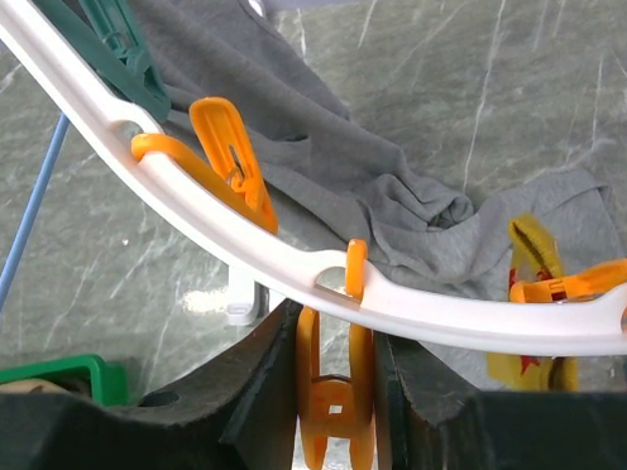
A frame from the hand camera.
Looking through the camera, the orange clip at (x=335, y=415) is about twelve centimetres away.
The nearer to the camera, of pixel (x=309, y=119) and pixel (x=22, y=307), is pixel (x=309, y=119).
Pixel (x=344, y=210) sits forty centimetres from the camera.
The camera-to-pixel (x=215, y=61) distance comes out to twenty-eight centimetres.
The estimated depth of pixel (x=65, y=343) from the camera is sixty centimetres.
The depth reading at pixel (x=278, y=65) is thirty-three centimetres.
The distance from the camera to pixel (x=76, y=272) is sixty-one centimetres.
